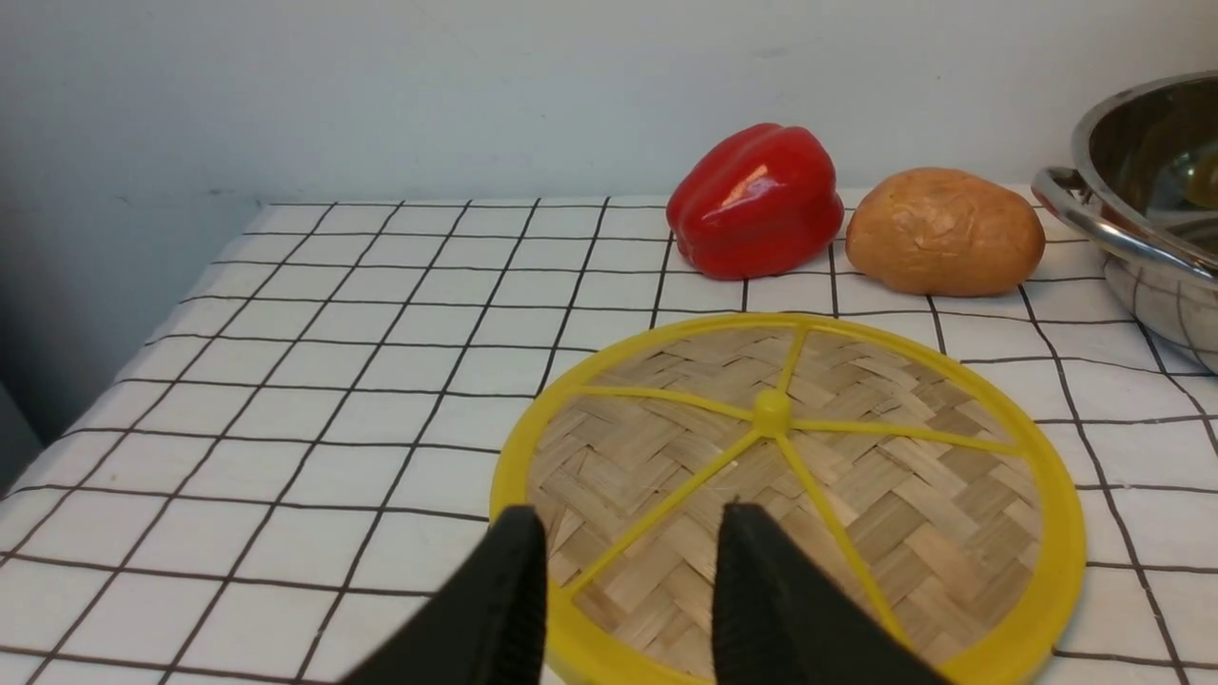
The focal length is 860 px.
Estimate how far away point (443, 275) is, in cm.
50.4
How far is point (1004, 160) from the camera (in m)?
0.550
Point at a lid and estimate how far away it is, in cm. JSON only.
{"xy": [857, 475], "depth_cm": 33.4}
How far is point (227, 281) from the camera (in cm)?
51.2
